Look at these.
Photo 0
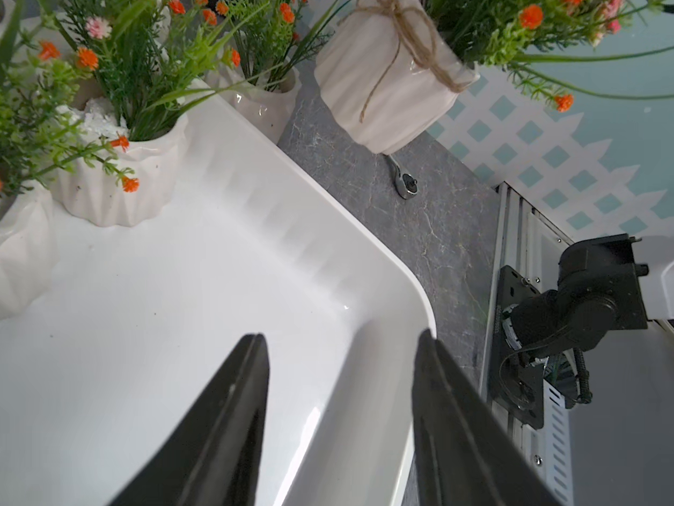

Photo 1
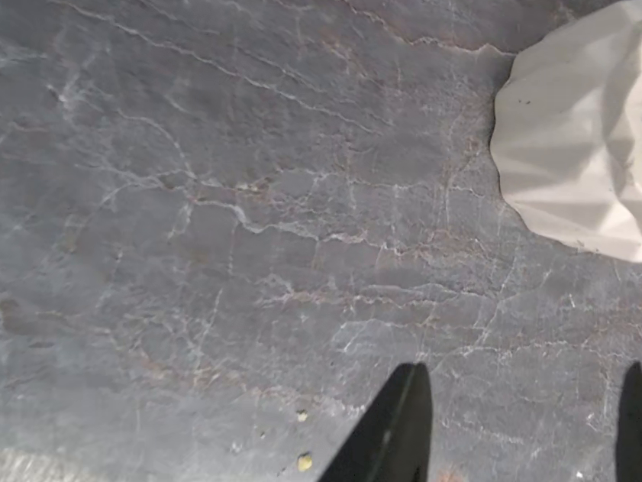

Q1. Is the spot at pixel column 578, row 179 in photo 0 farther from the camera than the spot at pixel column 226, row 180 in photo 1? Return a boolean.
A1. True

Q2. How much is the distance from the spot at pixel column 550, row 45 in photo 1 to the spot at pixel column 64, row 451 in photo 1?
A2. 0.216 metres.

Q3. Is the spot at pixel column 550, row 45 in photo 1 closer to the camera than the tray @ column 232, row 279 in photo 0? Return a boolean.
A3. True

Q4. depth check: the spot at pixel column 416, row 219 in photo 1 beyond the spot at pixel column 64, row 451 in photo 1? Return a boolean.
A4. True

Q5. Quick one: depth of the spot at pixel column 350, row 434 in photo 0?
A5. 0.264 metres.

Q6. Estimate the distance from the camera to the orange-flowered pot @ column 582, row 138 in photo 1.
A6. 0.170 metres.

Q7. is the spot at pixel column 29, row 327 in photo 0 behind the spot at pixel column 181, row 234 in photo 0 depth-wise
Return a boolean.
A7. False

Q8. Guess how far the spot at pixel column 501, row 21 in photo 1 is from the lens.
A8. 0.226 metres.

